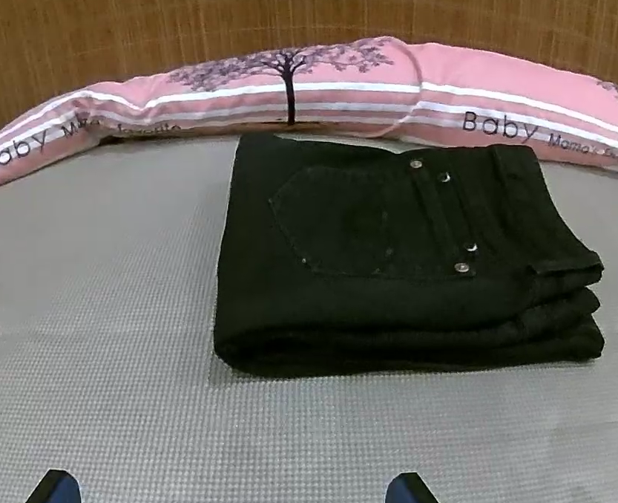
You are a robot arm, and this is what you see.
Give the pixel coordinates of the grey mat.
x=81, y=384
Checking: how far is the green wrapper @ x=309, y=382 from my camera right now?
not visible
In this image, is the surface at x=454, y=255 over 6 in away from the camera?
yep
How much farther off is the surface at x=454, y=81 than the surface at x=256, y=468?
approx. 10.8 in
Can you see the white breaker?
nope
